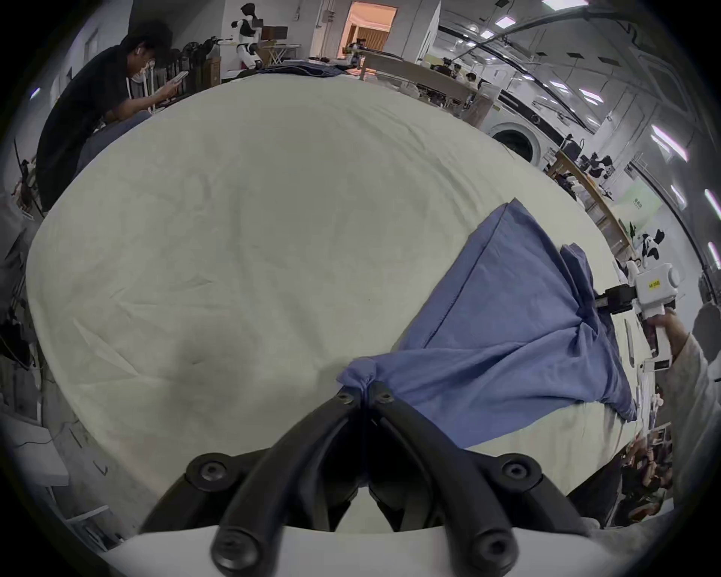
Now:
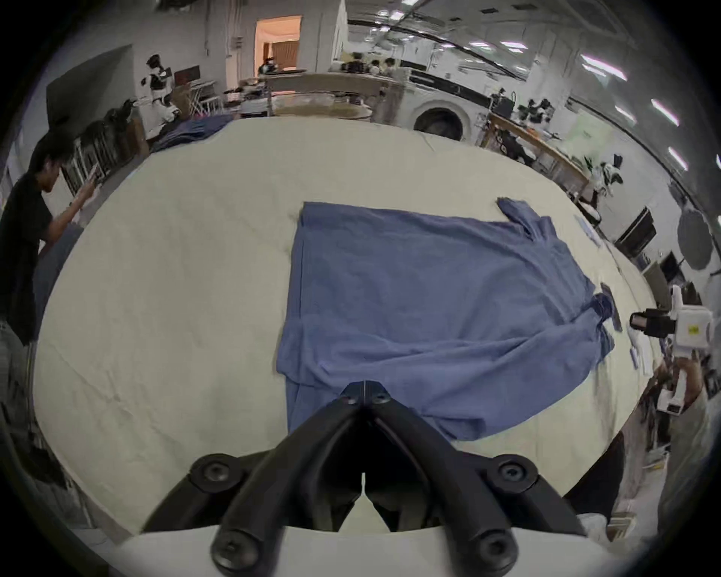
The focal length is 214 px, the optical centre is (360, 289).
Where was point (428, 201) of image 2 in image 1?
[520, 193]
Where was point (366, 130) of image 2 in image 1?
[464, 126]
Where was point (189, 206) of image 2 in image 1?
[331, 110]
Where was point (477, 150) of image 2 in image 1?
[545, 178]
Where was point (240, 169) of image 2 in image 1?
[374, 108]
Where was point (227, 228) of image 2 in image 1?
[380, 137]
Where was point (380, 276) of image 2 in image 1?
[502, 218]
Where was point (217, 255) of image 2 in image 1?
[375, 148]
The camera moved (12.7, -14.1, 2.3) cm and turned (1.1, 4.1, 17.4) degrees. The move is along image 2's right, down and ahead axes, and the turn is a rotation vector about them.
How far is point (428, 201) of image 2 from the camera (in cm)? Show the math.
In image 1: (520, 193)
Lens distortion: too large to triangulate
Depth by eye ≈ 37.0 cm
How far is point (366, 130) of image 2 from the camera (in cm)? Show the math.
In image 1: (464, 126)
Lens distortion: too large to triangulate
Depth by eye ≈ 58.9 cm
